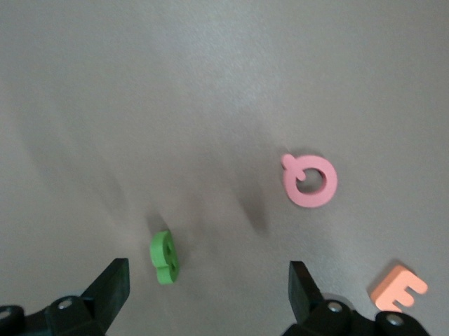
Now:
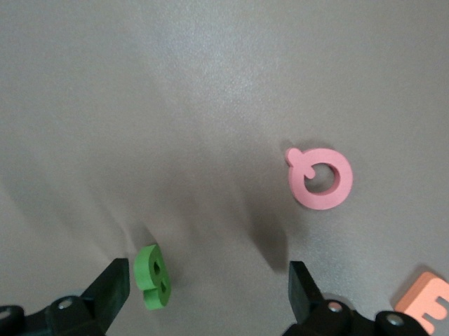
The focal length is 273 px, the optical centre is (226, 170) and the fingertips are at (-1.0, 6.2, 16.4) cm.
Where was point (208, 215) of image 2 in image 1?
[213, 207]
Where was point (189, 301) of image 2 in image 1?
[194, 280]
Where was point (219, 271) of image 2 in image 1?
[221, 256]
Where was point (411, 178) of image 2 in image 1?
[388, 184]
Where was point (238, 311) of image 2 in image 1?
[235, 292]
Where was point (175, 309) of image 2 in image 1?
[182, 286]
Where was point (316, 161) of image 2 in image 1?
[306, 166]
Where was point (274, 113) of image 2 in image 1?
[273, 124]
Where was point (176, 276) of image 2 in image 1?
[184, 257]
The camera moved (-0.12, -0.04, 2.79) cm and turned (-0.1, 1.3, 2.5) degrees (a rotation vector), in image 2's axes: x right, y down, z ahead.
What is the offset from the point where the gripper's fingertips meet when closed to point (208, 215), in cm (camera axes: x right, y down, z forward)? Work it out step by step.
In image 1: (213, 207)
Lens distortion: small
With the camera's turn undone = (213, 207) rotated by (0.1, -1.3, -2.5) degrees = (208, 207)
Parallax in y = 207 - 215 = -8 px, too small to triangulate
Depth by eye ≈ 15.7 cm
Right of the camera = (x - centre x) · depth / focal length = (208 - 226) · 15.7 / 273 = -1.0 cm
Down from the camera = (y - centre y) · depth / focal length = (215 - 170) · 15.7 / 273 = 2.6 cm
Offset = (right, down, depth) - fingertips = (-1.0, 2.6, 15.7) - (-1.0, 6.2, 16.4) = (0.0, -3.6, -0.7) cm
Is that point where the fingertips would close? no
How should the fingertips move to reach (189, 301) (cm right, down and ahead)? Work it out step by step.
In image 1: (194, 280)
Lens distortion: small
With the camera's turn undone = (194, 280) rotated by (0.1, -1.3, -2.5) degrees = (193, 281)
Parallax in y = 281 - 301 = -20 px
Pixels from centre = 281 - 170 = 111 px
Depth = (focal length · move down - pixels from centre · move ahead) / parallax = (273 · (-0.04) - 111 · 2.79) / (-20) = (-10.92 - 309.69) / (-20) = -320.61 / (-20) = 16.0 cm
Right of the camera = (x - centre x) · depth / focal length = (189 - 226) · 16.0 / 273 = -2.2 cm
Down from the camera = (y - centre y) · depth / focal length = (301 - 170) · 16.0 / 273 = 7.7 cm
Offset = (right, down, depth) - fingertips = (-2.2, 7.7, 16.0) - (-1.0, 6.2, 16.4) = (-1.2, 1.5, -0.4) cm
Is that point where the fingertips would close? maybe
